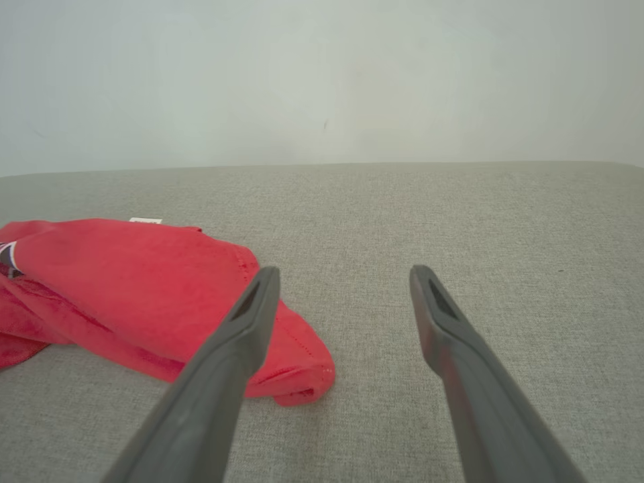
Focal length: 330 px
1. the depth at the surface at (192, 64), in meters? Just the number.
0.527
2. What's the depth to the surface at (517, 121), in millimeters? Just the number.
472
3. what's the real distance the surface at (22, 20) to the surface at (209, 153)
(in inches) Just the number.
13.7
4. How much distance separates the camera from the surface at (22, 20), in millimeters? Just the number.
540
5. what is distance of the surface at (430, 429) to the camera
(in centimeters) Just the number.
15.5
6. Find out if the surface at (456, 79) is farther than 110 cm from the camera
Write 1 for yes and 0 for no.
0
